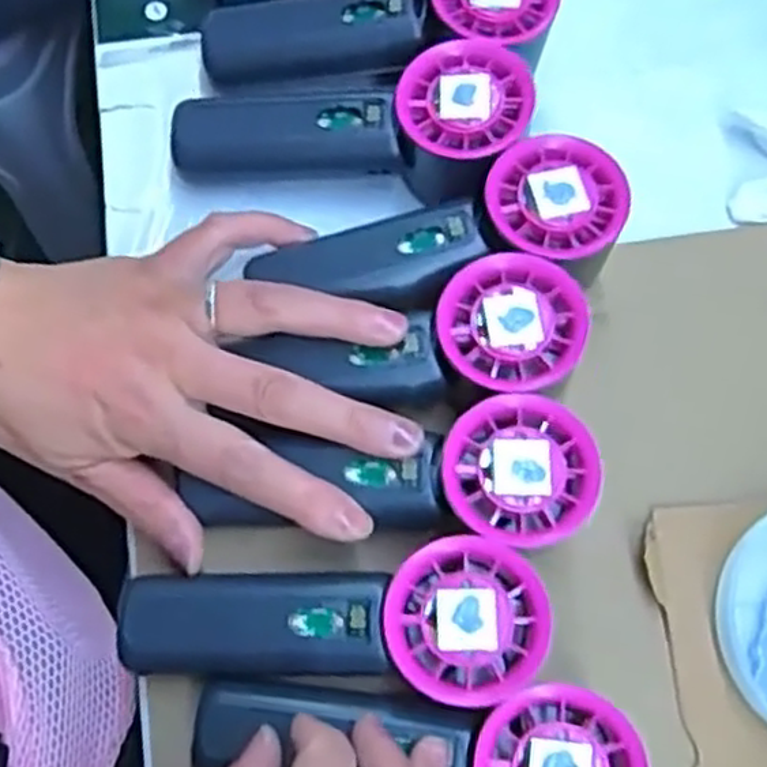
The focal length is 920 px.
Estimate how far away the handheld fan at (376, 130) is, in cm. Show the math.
Edges: (176, 166), (533, 86)
Actual span ≈ 16.3 cm
Apparent span = √((533 - 176)² + (166 - 86)²) = 366 px
Distance = focal length · actual span / apparent span = 920 · 16.3 / 366 = 41.0 cm
